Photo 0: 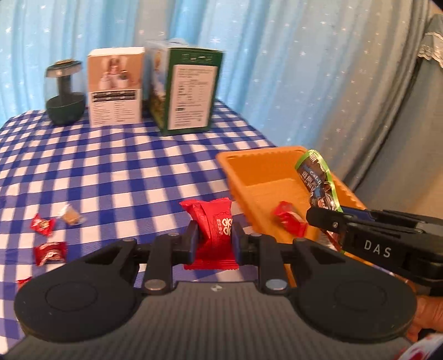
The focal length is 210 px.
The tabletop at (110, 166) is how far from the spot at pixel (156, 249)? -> 12.5 in
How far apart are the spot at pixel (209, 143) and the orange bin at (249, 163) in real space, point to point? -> 5.6 in
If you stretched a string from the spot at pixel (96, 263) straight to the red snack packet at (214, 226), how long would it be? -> 3.5 in
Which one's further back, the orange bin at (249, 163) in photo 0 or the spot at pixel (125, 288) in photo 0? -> the orange bin at (249, 163) in photo 0
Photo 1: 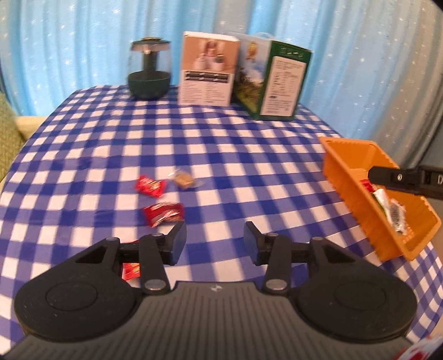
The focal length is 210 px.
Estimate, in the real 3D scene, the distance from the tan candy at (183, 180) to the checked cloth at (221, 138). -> 5.7 in
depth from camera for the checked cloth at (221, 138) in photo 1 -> 15.8 in
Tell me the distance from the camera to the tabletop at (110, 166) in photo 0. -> 13.7 in
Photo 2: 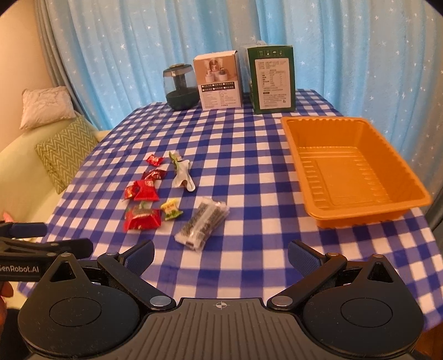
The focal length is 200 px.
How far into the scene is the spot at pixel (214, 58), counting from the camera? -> 21.3 in
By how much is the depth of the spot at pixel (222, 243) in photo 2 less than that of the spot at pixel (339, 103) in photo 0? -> 24.0 in
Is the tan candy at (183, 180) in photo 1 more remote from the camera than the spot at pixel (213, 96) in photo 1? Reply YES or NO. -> NO
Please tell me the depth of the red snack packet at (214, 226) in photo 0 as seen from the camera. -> 5.7 in
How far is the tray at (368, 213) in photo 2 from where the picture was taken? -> 8.2 in
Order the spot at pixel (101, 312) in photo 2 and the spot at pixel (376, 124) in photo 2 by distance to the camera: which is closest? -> the spot at pixel (101, 312) in photo 2
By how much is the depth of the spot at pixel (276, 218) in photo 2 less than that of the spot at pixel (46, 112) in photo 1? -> 19.9 in
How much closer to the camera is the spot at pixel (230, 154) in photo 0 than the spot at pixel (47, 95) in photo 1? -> 16.4 in
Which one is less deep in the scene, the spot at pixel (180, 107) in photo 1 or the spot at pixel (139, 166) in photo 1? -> the spot at pixel (139, 166) in photo 1
